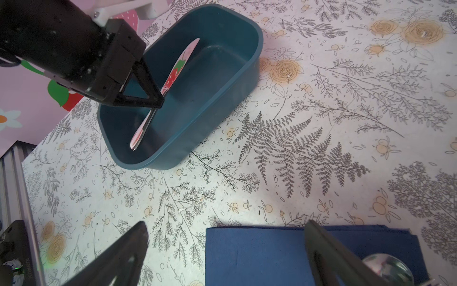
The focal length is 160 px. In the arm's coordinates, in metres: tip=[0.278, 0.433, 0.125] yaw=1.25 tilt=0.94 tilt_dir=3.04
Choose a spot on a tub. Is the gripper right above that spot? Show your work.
Tub: pixel (247, 81)
Where the gripper would land: (249, 225)
Offset right in the image ≈ 0.014 m
Offset up in the image ≈ 0.160 m
Image right, in the arm's axes = (cos(yaw), sin(yaw)) = (cos(1.25), sin(1.25)) = (0.315, 0.949)
Image up, in the arm's axes = (-sin(yaw), cos(yaw)) = (-0.949, 0.315)
Move = offset right · image right + offset up · image up = 0.014 · (0.315, 0.949) + 0.160 · (-0.949, 0.315) = (-0.147, 0.064) m
Target = tip + move = (0.278, 0.433) + (-0.147, 0.064) = (0.131, 0.497) m
Length of the move = √((-0.147)² + 0.064²) = 0.160 m
Lined up (within 0.02 m)? 0.160 ≥ 0.02, so no
